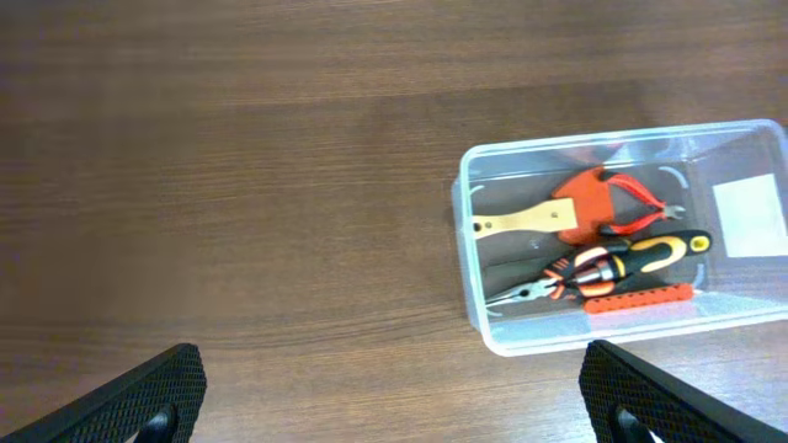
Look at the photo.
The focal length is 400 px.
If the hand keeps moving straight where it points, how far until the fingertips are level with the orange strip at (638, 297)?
approx. 282 mm
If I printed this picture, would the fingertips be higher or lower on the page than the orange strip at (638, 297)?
lower
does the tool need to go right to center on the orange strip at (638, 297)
yes
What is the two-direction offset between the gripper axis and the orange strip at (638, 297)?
263 mm right / 189 mm down
